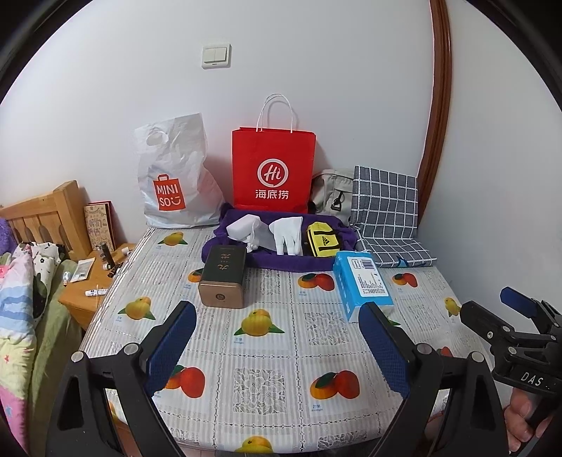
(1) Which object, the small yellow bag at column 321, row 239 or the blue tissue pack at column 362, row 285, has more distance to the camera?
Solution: small yellow bag
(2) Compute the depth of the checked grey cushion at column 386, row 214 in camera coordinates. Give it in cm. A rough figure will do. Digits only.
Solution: 61
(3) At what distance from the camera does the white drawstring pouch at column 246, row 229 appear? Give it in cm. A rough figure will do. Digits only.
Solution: 54
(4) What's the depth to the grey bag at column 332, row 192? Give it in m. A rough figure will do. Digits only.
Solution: 0.64
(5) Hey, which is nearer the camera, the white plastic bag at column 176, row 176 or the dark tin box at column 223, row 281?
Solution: dark tin box
